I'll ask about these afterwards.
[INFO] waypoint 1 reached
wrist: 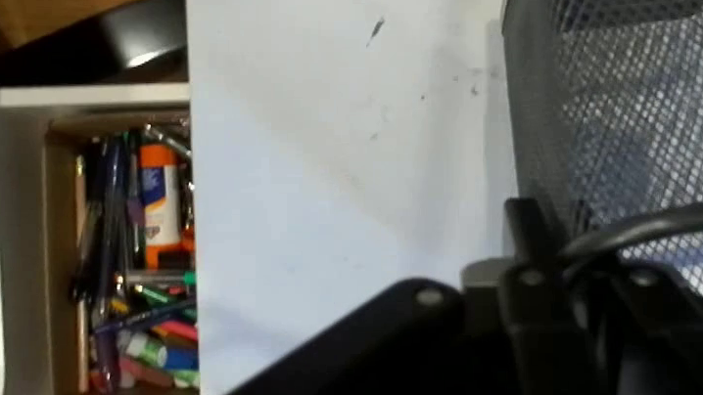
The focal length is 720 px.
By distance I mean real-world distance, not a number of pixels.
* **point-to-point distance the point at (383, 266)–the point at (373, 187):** 28 mm
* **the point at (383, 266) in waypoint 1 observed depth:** 252 mm
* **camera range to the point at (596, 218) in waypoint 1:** 158 mm
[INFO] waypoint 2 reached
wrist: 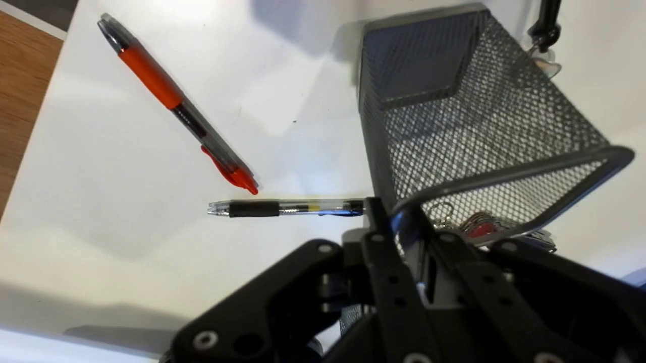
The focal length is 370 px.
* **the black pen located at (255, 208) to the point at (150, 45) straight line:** 135 mm
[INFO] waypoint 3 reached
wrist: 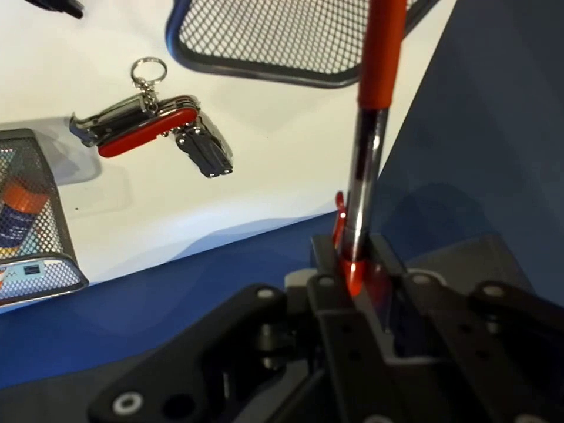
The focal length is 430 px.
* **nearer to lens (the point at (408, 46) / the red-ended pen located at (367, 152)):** the red-ended pen located at (367, 152)
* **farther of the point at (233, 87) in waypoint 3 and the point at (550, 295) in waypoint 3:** the point at (550, 295) in waypoint 3
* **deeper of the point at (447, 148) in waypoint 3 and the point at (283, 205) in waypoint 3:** the point at (447, 148) in waypoint 3
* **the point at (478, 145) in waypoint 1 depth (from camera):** 250 mm
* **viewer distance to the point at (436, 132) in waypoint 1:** 250 mm
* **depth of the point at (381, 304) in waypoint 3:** 141 mm
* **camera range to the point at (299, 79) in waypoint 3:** 187 mm
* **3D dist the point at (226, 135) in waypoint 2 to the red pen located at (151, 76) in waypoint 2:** 61 mm
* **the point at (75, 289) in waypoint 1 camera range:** 575 mm
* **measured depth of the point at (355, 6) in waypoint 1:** 248 mm
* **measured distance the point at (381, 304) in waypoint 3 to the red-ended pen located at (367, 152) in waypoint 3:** 50 mm
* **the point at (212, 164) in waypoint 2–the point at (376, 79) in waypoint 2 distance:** 138 mm
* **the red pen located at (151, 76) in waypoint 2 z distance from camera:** 210 mm
